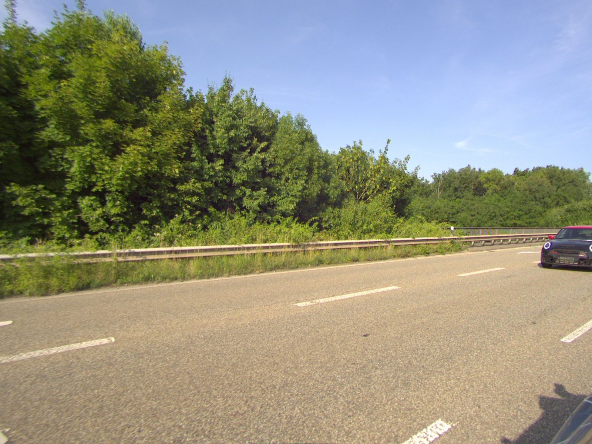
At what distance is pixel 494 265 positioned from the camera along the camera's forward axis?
12.1m

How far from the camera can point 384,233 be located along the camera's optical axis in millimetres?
18420

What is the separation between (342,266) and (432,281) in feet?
10.7

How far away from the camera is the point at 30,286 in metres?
7.21

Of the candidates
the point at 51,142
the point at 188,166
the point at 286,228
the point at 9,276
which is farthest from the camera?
the point at 286,228

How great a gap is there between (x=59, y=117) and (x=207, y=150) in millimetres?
4698

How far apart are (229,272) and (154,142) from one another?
5.20 m

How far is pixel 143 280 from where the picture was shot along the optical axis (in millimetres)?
8562

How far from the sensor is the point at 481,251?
18.0 metres

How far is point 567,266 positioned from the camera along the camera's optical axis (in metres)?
12.1

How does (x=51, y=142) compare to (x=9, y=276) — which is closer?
(x=9, y=276)

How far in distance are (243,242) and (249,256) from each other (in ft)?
1.47

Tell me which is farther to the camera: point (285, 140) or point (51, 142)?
point (285, 140)

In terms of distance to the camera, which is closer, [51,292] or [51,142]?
[51,292]

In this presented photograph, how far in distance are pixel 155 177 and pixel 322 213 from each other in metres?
6.88

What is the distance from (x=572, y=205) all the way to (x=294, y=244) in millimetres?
73250

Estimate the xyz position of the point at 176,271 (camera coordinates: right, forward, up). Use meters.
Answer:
(-2.99, 9.22, -1.17)

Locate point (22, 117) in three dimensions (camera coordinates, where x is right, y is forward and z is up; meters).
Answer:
(-7.99, 10.81, 2.95)

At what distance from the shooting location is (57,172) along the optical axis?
10.9m

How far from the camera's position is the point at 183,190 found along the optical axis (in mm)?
11751

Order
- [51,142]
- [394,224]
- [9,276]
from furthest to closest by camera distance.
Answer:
[394,224] → [51,142] → [9,276]

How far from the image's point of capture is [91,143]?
10564 mm

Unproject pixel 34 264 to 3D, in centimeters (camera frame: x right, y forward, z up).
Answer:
(-529, 753, -83)
